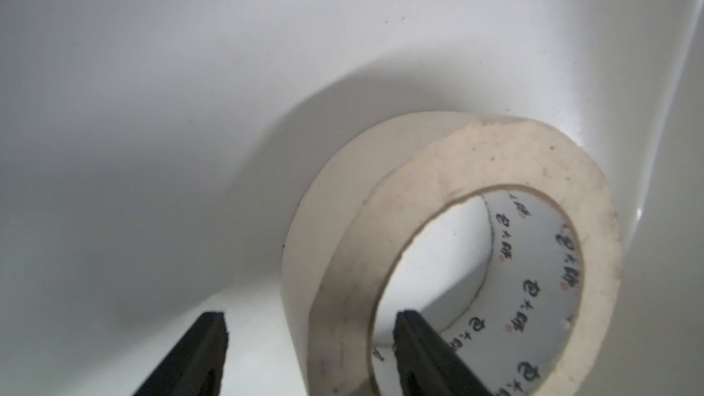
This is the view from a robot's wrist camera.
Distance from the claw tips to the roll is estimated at 6 cm.
